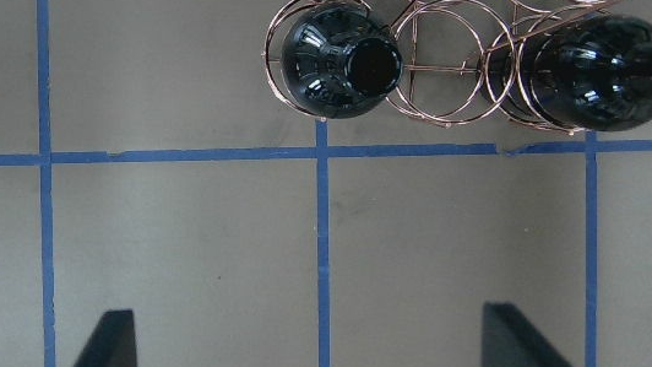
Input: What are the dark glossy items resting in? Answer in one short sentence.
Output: They are in a copper-coloured wire rack.
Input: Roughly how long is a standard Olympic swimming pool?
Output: An Olympic swimming pool is 50 metres long.
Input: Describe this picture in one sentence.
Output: Two dark, glossy bottles sit in a copper-coloured wire rack on a grey surface marked with a grid of blue tape, with the gripper's dark fingers at the bottom edge.
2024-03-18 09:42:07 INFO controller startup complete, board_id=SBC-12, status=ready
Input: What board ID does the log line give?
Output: SBC-12
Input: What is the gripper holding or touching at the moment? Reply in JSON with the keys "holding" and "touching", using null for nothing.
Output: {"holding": null, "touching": null}
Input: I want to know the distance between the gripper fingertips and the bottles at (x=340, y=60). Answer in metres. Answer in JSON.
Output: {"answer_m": 0.123}
